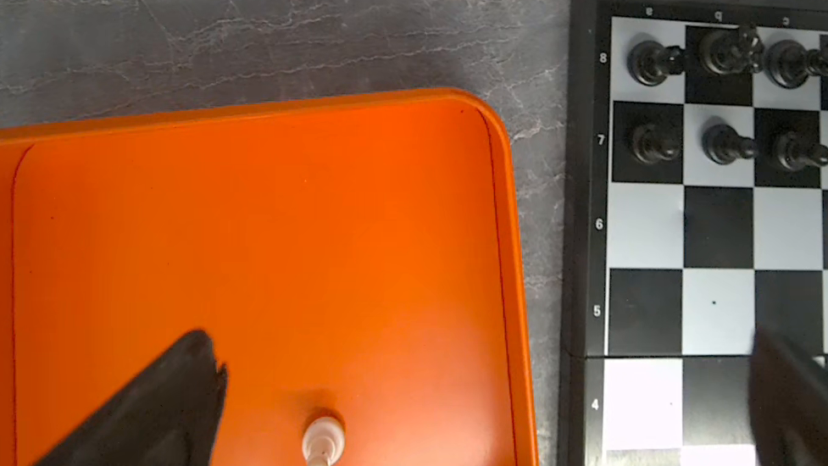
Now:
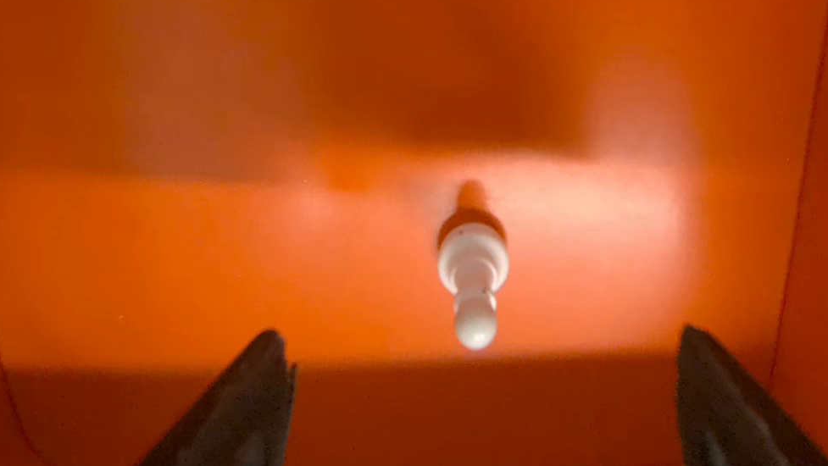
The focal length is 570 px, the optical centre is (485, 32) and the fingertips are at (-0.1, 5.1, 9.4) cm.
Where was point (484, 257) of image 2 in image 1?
[328, 436]
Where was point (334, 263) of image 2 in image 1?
[241, 451]
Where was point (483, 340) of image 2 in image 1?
out of view
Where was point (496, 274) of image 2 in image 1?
[335, 446]
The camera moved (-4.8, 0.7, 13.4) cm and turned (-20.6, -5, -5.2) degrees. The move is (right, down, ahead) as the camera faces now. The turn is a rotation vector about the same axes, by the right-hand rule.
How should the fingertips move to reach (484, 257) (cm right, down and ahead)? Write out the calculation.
Match in image 1: (328, 436)
Lens distortion: small
Without the rotation = (328, 436) rotated by (20.6, 5, 5.2) degrees = (379, 167)
Disparity in x = 379 - 484 = -105 px
Pixels from centre = 379 - 485 = -106 px
Depth = (focal length * move right - pixels from centre * move ahead) / disparity = (570 * (-4.8) - (-106) * 13.4) / (-105) = (-2736 - (-1420.4)) / (-105) = -1315.6 / (-105) = 12.5 cm
Right of the camera ~ 0.0 cm
Down from the camera ~ 4.6 cm
Offset = (right, down, depth) - fingertips = (0.0, 4.6, 12.5) - (-0.1, 5.1, 9.4) = (0.1, -0.5, 3.1) cm
Would closing now pinch that exact spot? no
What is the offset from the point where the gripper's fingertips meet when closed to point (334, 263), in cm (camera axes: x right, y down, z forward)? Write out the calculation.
Match in image 1: (241, 451)
Lens distortion: small, but non-square pixels can throw off triangulation
Estimated depth ~ 12.8 cm
Right of the camera ~ -3.4 cm
Down from the camera ~ 4.9 cm
Offset = (right, down, depth) - fingertips = (-3.4, 4.9, 12.8) - (-0.1, 5.1, 9.4) = (-3.3, -0.2, 3.4) cm
Would closing now pinch that exact spot? no
